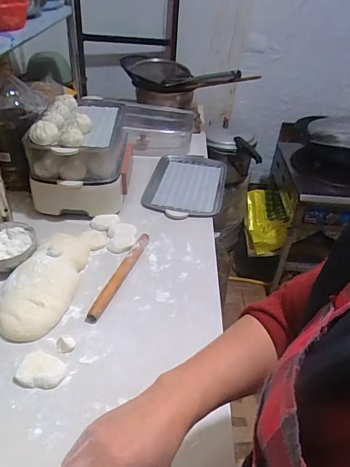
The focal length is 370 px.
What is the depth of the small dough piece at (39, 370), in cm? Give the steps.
Endpoints: (15, 371), (66, 371)
Actual span: about 8.8 cm
Span in the image = 66 - 15 = 51 px
Depth = focal length * actual span / span in the image = 370 * 8.8 / 51 = 63.8 cm
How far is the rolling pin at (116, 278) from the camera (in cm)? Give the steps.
Endpoints: (147, 234), (88, 323)
Actual span: about 23.8 cm
Span in the image = sqrt((147 - 88)^2 + (323 - 234)^2) = 107 px
Depth = focal length * actual span / span in the image = 370 * 23.8 / 107 = 82.3 cm
